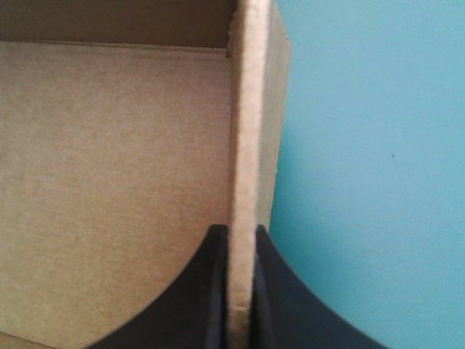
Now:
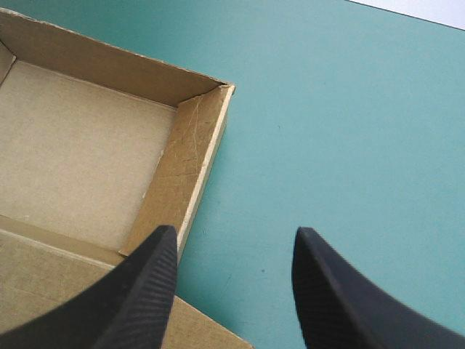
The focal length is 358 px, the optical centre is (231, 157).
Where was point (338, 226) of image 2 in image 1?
out of view
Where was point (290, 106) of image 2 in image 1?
[436, 109]
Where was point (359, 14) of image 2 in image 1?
out of view
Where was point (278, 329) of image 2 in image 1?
out of view
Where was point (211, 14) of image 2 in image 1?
out of view
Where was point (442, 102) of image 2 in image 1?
out of view
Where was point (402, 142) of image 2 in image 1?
out of view
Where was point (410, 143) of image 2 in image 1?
out of view
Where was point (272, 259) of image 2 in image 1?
out of view
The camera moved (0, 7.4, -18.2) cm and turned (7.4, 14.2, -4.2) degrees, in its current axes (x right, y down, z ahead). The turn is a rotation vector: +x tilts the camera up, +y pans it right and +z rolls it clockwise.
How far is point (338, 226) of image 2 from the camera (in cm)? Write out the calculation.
Match in image 1: out of view, so can't triangulate
Depth ~ 41.4 cm
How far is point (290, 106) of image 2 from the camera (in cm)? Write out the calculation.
Match in image 1: (436, 109)
Lens distortion: small
Without the rotation = (436, 109) rotated by (-7.4, -14.2, 4.2) degrees = (331, 169)
Disparity in y = 169 - 106 = 63 px
Pixels from centre = 169 - 157 = 12 px
Depth = (focal length * move down - pixels from centre * move ahead) / disparity = (358 * 7.4 - 12 * (-18.2)) / 63 = (2649.2 - (-218.4)) / 63 = 2867.6 / 63 = 45.5 cm
